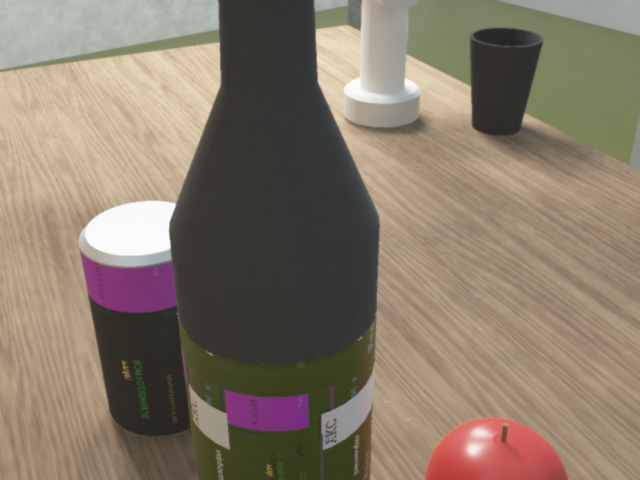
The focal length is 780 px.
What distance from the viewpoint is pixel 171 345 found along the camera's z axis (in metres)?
0.411

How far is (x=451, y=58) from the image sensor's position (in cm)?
388.5

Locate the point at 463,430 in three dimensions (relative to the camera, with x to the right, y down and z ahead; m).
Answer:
(0.068, 0.090, 0.369)

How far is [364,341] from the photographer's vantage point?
0.284 meters

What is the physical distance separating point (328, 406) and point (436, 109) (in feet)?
2.180

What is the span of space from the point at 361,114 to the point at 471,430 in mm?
528

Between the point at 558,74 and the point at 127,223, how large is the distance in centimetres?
355.6

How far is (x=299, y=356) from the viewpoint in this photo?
0.873 feet

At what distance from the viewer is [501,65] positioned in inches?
30.86

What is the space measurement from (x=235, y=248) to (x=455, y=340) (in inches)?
12.00

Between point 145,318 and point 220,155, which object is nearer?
point 220,155

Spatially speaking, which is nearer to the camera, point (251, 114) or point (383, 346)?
point (251, 114)

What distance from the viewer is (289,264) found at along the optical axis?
0.248 m

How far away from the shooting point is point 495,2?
4898mm

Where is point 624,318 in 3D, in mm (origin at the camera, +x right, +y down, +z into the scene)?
(213, 55, 543)

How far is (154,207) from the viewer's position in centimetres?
42.8

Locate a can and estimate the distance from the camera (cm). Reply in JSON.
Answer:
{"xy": [137, 317], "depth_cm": 39.8}
